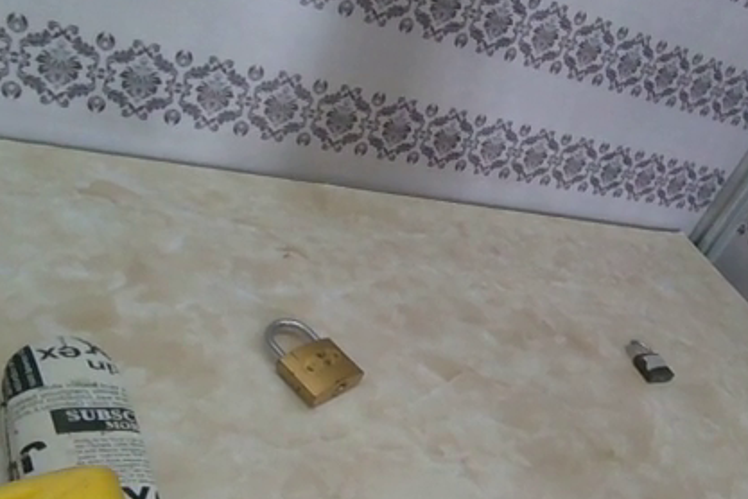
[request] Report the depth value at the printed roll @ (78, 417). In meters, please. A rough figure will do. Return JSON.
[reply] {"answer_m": 0.36}
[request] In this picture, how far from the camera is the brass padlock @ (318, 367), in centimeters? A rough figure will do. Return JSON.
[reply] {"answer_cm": 48}
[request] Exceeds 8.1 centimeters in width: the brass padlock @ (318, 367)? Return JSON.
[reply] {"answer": false}
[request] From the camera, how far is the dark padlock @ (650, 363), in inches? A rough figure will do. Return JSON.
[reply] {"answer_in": 26}
